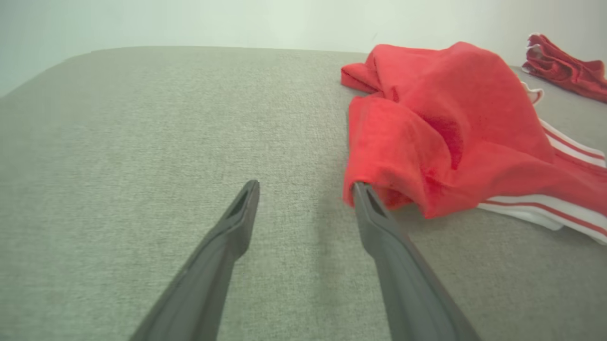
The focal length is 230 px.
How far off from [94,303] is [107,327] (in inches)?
0.64

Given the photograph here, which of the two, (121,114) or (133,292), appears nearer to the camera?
(133,292)

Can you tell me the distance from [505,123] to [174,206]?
261 mm

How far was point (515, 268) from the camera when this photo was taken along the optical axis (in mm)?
150

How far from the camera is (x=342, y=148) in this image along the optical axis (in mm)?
199

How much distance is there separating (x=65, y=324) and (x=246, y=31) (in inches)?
22.65

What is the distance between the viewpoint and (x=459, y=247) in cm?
15.5

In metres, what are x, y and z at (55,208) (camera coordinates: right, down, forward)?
(-0.167, 0.019, 0.147)

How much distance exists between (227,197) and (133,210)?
62 mm

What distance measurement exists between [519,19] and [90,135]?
2.975ft

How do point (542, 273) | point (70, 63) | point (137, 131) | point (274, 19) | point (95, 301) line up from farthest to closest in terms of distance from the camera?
point (274, 19) → point (70, 63) → point (137, 131) → point (542, 273) → point (95, 301)

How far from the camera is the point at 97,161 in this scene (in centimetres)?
17.3

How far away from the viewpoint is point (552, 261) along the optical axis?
0.154m

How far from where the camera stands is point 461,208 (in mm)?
152

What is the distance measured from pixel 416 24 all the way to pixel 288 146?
1.872ft

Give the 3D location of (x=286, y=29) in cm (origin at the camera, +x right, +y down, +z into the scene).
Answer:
(-3.8, -34.6, 51.9)

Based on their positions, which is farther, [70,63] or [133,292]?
[70,63]

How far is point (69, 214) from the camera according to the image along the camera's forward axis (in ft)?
0.476

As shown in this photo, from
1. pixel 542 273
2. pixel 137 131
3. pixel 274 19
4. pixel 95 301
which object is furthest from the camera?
pixel 274 19

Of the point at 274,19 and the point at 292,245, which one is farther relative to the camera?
the point at 274,19

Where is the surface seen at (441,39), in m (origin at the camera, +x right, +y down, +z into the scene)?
(0.354, -0.359, 0.570)

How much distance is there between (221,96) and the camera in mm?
238

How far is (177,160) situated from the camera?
0.177 metres
